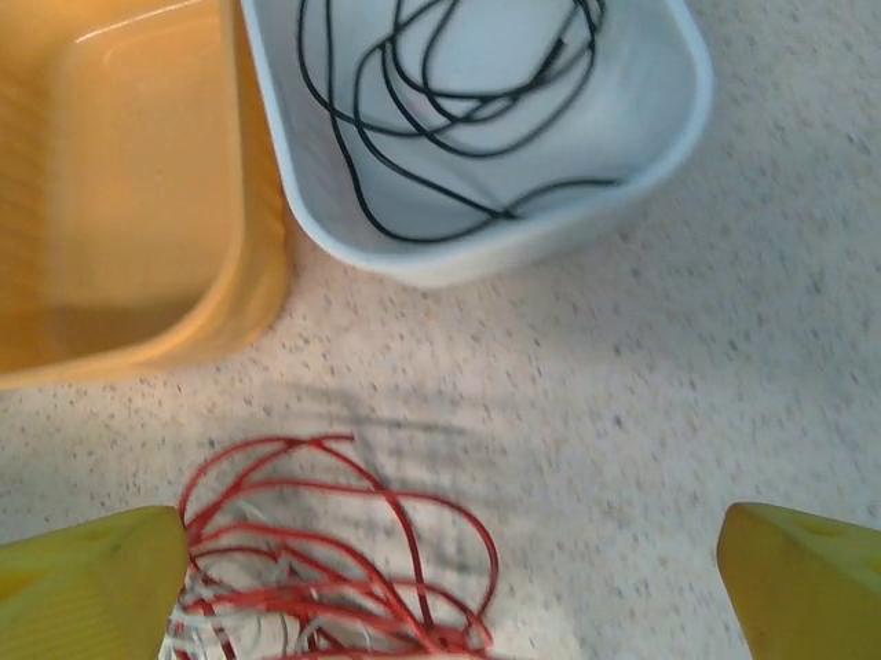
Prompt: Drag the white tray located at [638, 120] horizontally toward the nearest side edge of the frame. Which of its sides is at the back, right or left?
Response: Left

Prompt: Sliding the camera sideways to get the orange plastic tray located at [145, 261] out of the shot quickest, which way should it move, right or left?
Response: Right

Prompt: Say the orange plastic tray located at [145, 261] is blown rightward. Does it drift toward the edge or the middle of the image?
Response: The middle

